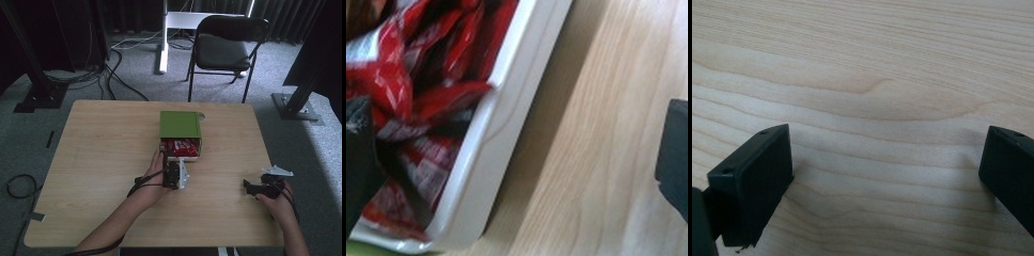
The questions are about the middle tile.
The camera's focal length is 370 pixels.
What distance separates the packets at x=420, y=48 from the spot at x=564, y=103? In inches, please.
About 3.1 in
Is the packets at x=420, y=48 less than 10 in out from the lens?
Yes
Find the depth of the spot at x=531, y=125. In inches, please.
About 7.4 in
depth from camera for the spot at x=420, y=48
In inches, please.
About 4.8 in
Can you estimate how far the spot at x=531, y=125 is from the spot at x=406, y=23? In inches, please.
About 3.5 in
please estimate depth for the spot at x=564, y=103
In inches, please.
About 7.0 in
